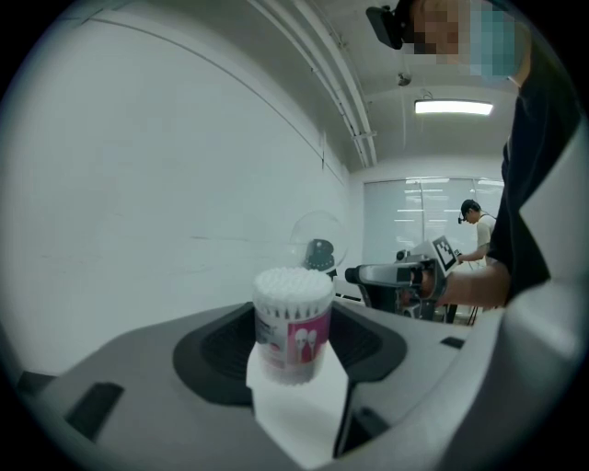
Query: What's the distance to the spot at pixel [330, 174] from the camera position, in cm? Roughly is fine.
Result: Close to 182cm.
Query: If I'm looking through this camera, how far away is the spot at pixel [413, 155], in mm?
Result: Close to 1919mm.
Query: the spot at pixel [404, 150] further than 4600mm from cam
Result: No
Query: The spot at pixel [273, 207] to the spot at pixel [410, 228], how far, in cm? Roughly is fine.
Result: I'd say 241cm.
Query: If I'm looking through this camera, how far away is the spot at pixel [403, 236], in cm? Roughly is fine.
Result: The spot at pixel [403, 236] sits about 205cm away.
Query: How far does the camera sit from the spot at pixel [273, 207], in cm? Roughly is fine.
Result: Its depth is about 96cm.
